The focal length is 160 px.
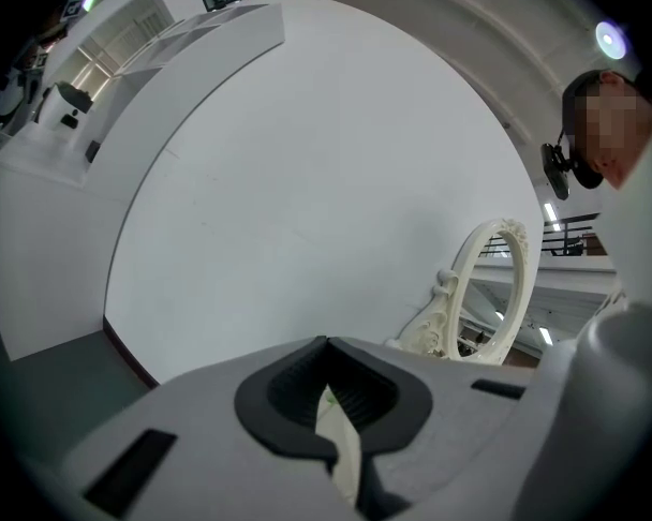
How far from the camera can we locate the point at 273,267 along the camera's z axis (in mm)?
456

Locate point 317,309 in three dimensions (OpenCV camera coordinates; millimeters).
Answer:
(-24, 145, 465)

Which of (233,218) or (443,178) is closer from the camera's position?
(233,218)

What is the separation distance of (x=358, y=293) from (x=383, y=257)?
0.432 ft

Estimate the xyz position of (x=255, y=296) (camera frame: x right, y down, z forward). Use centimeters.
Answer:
(-20.9, 10.7, 45.3)

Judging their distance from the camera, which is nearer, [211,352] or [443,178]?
[211,352]

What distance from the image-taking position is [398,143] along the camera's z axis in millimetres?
472

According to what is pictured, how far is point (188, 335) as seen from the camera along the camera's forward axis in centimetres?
43.8

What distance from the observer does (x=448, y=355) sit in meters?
0.443

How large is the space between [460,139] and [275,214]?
86.1 centimetres

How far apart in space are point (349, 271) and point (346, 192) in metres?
0.241

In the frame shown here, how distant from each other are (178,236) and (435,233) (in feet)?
2.890

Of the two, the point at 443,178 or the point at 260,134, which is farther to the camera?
the point at 443,178

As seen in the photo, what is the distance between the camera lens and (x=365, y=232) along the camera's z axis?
47.1 cm

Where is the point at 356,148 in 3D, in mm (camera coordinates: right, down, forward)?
(100, -371, 464)

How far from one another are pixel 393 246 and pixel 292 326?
395 millimetres

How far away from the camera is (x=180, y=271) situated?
436 millimetres

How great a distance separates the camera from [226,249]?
44.6cm

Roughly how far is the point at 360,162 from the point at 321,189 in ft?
0.533

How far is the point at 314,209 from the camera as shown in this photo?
46.0 centimetres

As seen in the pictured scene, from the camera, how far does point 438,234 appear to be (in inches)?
19.22
